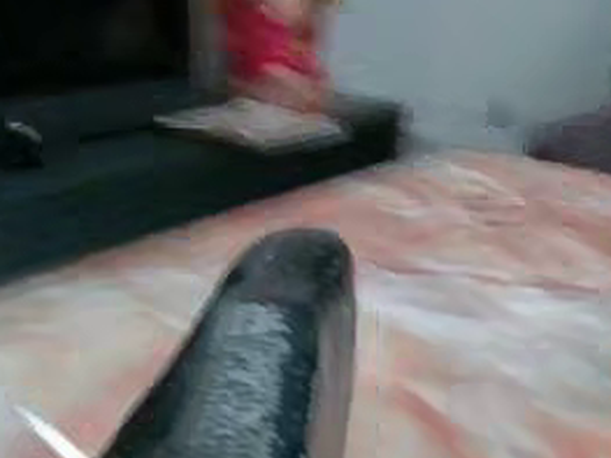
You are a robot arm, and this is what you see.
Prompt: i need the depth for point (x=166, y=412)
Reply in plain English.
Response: Roughly 6.5 cm.

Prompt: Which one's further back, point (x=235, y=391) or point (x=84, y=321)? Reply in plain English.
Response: Point (x=84, y=321) is more distant.

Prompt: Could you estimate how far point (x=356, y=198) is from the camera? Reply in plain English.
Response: The depth is 76.9 cm.

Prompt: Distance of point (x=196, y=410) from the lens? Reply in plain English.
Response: It's about 6.4 cm away.

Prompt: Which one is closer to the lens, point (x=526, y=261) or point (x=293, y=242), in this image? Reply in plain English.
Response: The nearer one is point (x=293, y=242).

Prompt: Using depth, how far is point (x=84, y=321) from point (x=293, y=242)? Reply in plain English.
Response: My estimate is 43.9 cm.

